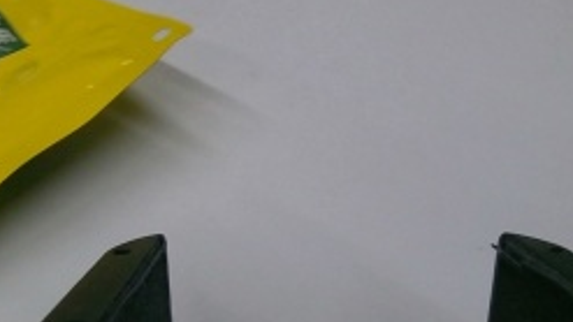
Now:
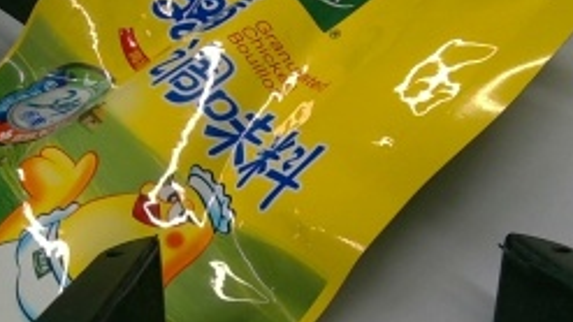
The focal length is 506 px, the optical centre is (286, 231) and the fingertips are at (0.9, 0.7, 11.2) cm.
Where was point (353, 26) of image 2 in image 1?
[7, 64]
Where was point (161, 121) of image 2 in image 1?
out of view
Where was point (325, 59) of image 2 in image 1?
out of view
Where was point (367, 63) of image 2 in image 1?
[12, 90]
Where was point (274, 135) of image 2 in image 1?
out of view
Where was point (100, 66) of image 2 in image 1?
out of view
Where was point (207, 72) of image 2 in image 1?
out of view
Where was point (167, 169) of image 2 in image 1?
out of view
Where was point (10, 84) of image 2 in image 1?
out of view
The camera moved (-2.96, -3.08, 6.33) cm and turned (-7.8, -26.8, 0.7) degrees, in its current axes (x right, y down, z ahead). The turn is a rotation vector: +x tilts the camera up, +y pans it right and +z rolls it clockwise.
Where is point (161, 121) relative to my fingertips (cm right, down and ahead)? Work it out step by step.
In image 1: out of view, so can't triangulate
Depth by eye ≈ 12.4 cm
Right of the camera = (x - centre x) * depth / focal length = (161 - 286) * 12.4 / 506 = -3.1 cm
Down from the camera = (y - centre y) * depth / focal length = (121 - 231) * 12.4 / 506 = -2.7 cm
From the fingertips = (right, down, depth) - fingertips = (-3.1, -2.7, 12.4) - (0.9, 0.7, 11.2) = (-4.0, -3.4, 1.2) cm
Is that point where the fingertips would close? no
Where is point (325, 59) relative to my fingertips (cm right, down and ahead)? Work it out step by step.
In image 1: out of view, so can't triangulate
Depth by eye ≈ 12.8 cm
Right of the camera = (x - centre x) * depth / focal length = (325 - 286) * 12.8 / 506 = 1.0 cm
Down from the camera = (y - centre y) * depth / focal length = (59 - 231) * 12.8 / 506 = -4.4 cm
From the fingertips = (right, down, depth) - fingertips = (1.0, -4.4, 12.8) - (0.9, 0.7, 11.2) = (0.1, -5.1, 1.6) cm
Is that point where the fingertips would close? no
